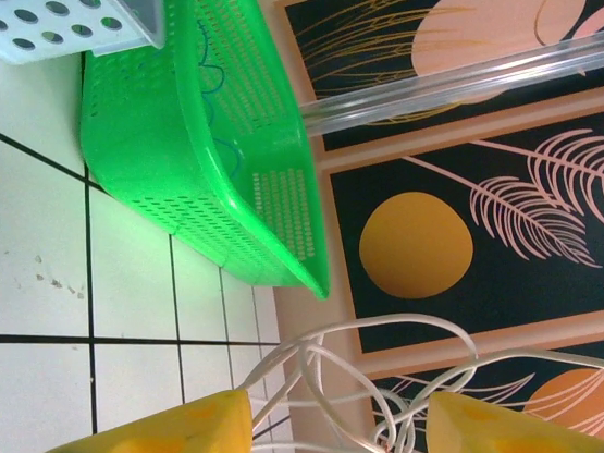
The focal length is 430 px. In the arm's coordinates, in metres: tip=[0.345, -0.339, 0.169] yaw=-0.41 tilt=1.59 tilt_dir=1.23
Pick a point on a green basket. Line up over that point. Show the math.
Green basket: pixel (194, 135)
Spot straight below the gripper: left of the image
Gap right in the image: about -0.057 m (as if seen from straight overhead; perspective puts the point's pixel right of the landing spot)
Gap up in the image: about 0.152 m
Image right, in the arm's axes = (cos(yaw), sin(yaw)) = (cos(-0.41), sin(-0.41)) = (0.917, -0.399)
Image up, in the arm's axes = (-sin(yaw), cos(yaw)) = (0.399, 0.917)
Move = gap right * image right + gap up * image up = -0.057 * (0.917, -0.399) + 0.152 * (0.399, 0.917) = (0.008, 0.162) m
Target = tip + move = (0.345, -0.339) + (0.008, 0.162) = (0.353, -0.177) m
Length of the move = sqrt(0.008^2 + 0.162^2) = 0.162 m
Lined up before moving (within 0.02 m)? 0.162 >= 0.02, so no
